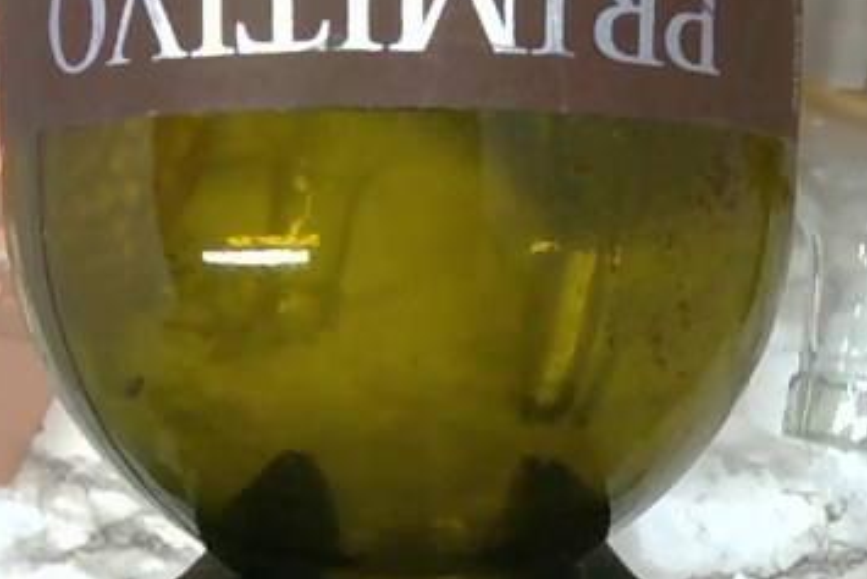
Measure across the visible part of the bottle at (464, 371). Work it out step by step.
Real span ≈ 6.7 cm
Edge pixels: (57, 371), (750, 371)
Span in pixels = 750 - 57 = 693 px
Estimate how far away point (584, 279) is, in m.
0.089
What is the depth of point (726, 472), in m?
0.393
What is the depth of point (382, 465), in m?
0.092
